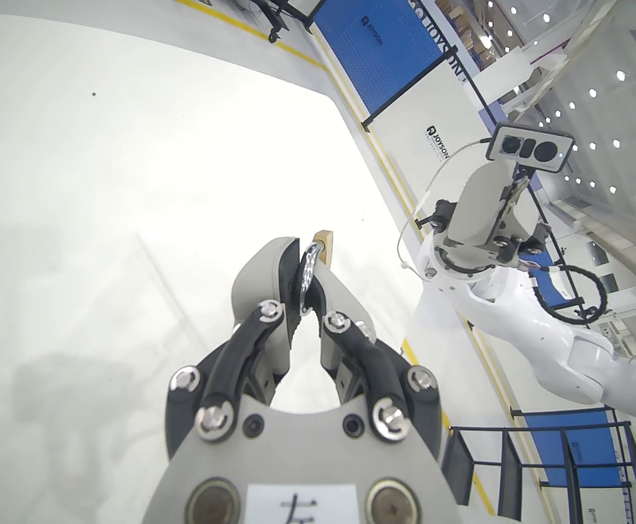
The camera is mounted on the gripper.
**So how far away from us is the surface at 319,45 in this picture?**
2834 millimetres

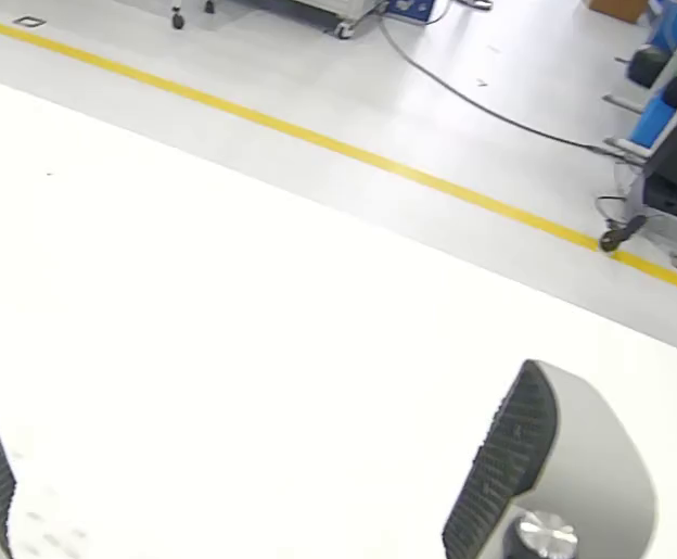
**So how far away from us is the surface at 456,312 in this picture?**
406 millimetres

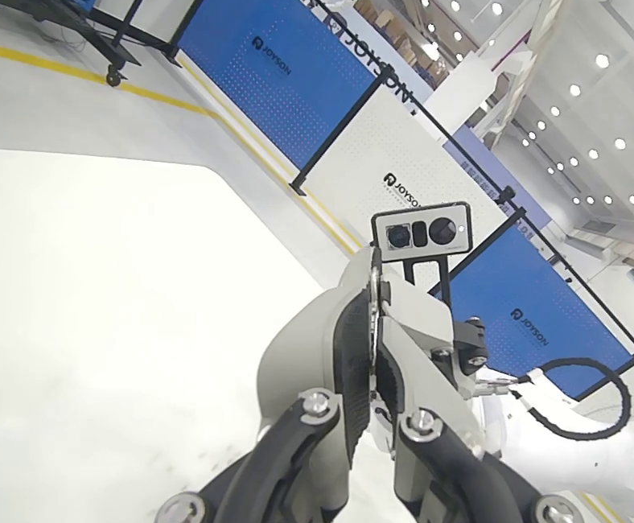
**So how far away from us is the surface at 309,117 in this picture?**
3264 millimetres

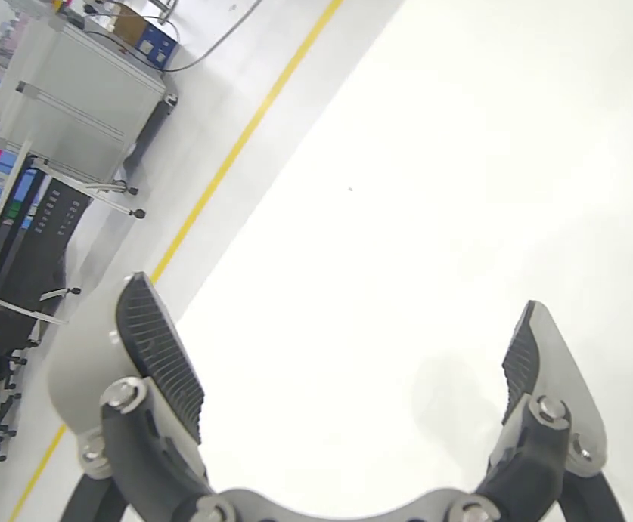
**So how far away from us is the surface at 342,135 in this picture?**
351 millimetres

